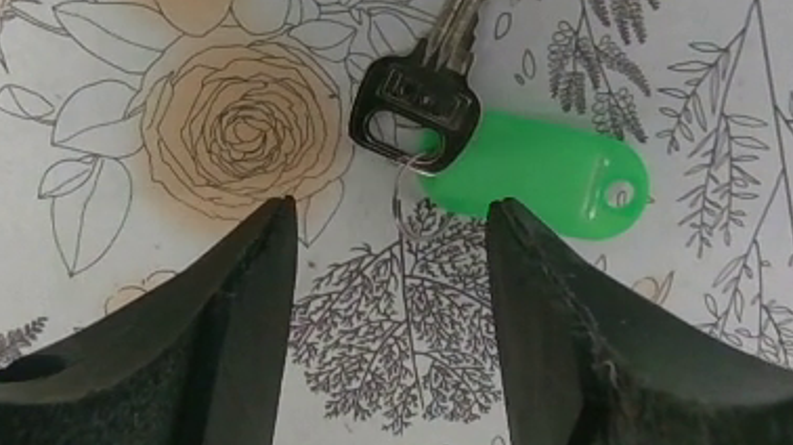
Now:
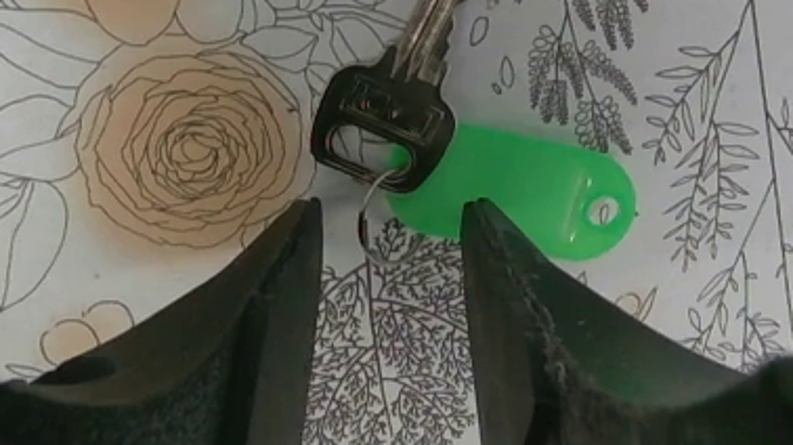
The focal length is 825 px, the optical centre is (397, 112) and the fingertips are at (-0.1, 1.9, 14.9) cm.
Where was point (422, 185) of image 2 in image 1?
[450, 166]
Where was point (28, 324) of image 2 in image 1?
[94, 289]
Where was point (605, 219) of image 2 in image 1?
[621, 203]
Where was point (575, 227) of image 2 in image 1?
[594, 209]
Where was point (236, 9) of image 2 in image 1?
[283, 4]
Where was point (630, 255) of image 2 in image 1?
[646, 239]
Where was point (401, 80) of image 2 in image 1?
[431, 70]
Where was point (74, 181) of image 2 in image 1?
[138, 158]
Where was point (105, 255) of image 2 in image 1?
[165, 227]
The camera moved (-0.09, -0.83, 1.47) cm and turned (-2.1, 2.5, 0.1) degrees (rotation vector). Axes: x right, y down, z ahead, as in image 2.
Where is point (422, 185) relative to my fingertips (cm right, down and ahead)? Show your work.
Match in image 1: (450, 166)
Lens distortion: small
Corrected for the turn = (450, 166) rotated by (2.1, -2.5, -0.1) degrees = (414, 136)
Parallax in y = 136 - 185 = -49 px
Pixels from centre = 136 - 112 = 24 px
Depth = (focal length * move down - pixels from centre * move ahead) / parallax = (825 * (-0.83) - 24 * 1.47) / (-49) = (-684.75 - 35.28) / (-49) = -720.03 / (-49) = 14.7 cm
Right of the camera = (x - centre x) * depth / focal length = (422 - 397) * 14.7 / 825 = 0.4 cm
Down from the camera = (y - centre y) * depth / focal length = (185 - 112) * 14.7 / 825 = 1.3 cm
From the fingertips = (right, down, depth) - fingertips = (0.4, 1.3, 14.7) - (-0.1, 1.9, 14.9) = (0.5, -0.6, -0.2) cm
Is that point where the fingertips would close? yes
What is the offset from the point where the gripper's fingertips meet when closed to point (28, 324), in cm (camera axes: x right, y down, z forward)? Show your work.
Match in image 1: (94, 289)
Lens distortion: small
Corrected for the turn = (94, 289) rotated by (2.1, -2.5, -0.1) degrees = (55, 261)
Parallax in y = 261 - 324 = -63 px
Pixels from centre = 261 - 112 = 149 px
Depth = (focal length * move down - pixels from centre * move ahead) / parallax = (825 * (-0.83) - 149 * 1.47) / (-63) = (-684.75 - 219.03) / (-63) = -903.78 / (-63) = 14.3 cm
Right of the camera = (x - centre x) * depth / focal length = (28 - 397) * 14.3 / 825 = -6.4 cm
Down from the camera = (y - centre y) * depth / focal length = (324 - 112) * 14.3 / 825 = 3.7 cm
From the fingertips = (right, down, depth) - fingertips = (-6.4, 3.7, 14.3) - (-0.1, 1.9, 14.9) = (-6.3, 1.8, -0.6) cm
Is that point where the fingertips would close? no
